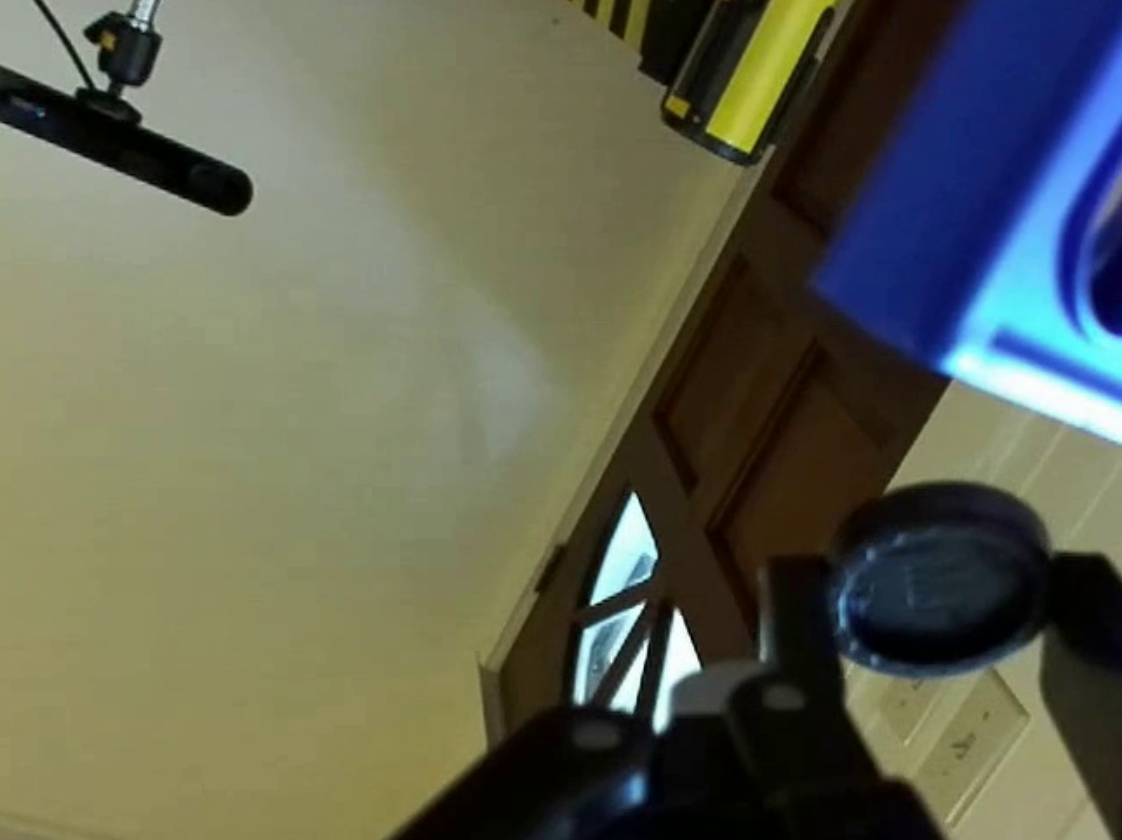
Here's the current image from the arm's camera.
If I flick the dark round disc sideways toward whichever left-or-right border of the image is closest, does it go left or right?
right
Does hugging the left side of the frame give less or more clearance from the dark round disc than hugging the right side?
more
